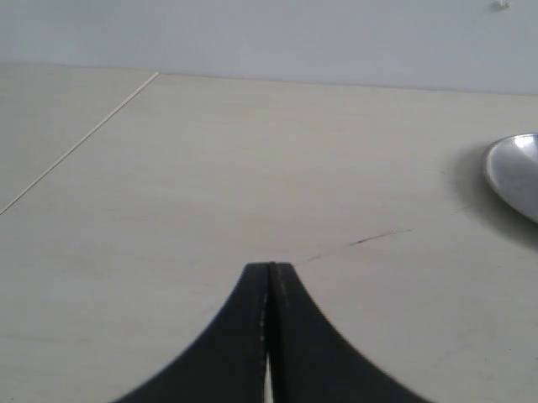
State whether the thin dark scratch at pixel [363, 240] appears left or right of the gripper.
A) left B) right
B
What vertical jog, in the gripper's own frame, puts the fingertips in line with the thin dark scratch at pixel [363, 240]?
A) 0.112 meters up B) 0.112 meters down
B
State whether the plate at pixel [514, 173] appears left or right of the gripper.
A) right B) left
A
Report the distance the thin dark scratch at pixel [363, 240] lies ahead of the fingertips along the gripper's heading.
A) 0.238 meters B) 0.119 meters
A
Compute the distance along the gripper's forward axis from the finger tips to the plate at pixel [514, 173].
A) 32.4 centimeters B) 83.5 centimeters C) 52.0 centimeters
A
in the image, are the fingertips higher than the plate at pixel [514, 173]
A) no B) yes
A
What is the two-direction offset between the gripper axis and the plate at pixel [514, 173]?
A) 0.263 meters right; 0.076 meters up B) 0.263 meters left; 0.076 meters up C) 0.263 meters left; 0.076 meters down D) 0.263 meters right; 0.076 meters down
D
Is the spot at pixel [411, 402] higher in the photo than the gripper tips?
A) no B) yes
A
